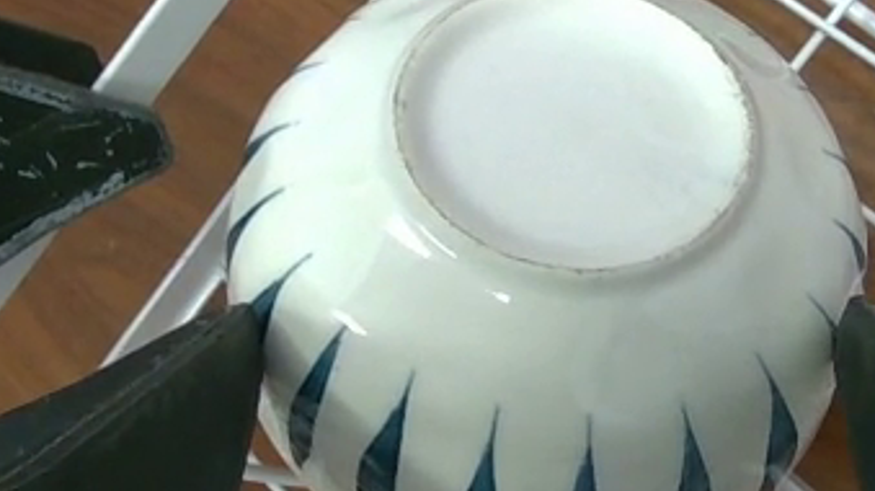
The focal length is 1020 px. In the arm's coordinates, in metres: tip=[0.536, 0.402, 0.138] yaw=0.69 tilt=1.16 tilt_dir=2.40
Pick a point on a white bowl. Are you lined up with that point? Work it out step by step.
White bowl: pixel (545, 231)
Where the gripper would land if lowered vertically: (548, 324)
Error right in the image ≈ 0.005 m
Error up in the image ≈ 0.010 m
Image right, in the arm's axes = (cos(yaw), sin(yaw)) = (cos(0.69), sin(0.69)) = (0.771, 0.637)
Image up, in the arm's axes = (-sin(yaw), cos(yaw)) = (-0.637, 0.771)
Move = error right * image right + error up * image up = 0.005 * (0.771, 0.637) + 0.010 * (-0.637, 0.771) = (-0.003, 0.011) m
New position = tip + move = (0.536, 0.402) + (-0.003, 0.011) = (0.533, 0.413) m
Length of the move = sqrt((-0.003)^2 + 0.011^2) = 0.011 m
Lined up (within 0.02 m)? 0.011 < 0.02, so yes
